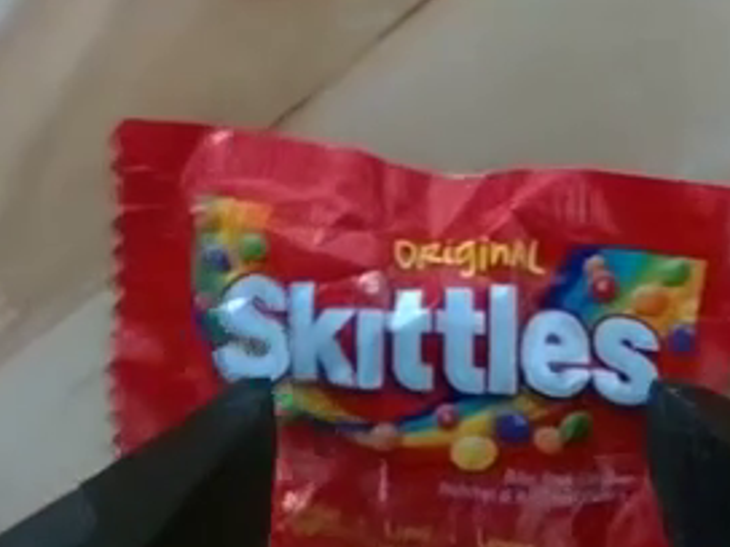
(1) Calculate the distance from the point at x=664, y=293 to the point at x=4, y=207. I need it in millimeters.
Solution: 96 millimeters
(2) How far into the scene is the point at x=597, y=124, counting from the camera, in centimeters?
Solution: 10.7 centimeters
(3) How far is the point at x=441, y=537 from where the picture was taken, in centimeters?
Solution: 11.3 centimeters
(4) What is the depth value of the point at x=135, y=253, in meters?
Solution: 0.122 meters
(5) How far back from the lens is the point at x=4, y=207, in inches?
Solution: 5.2 inches
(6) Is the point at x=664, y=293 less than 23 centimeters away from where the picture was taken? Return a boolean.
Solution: true
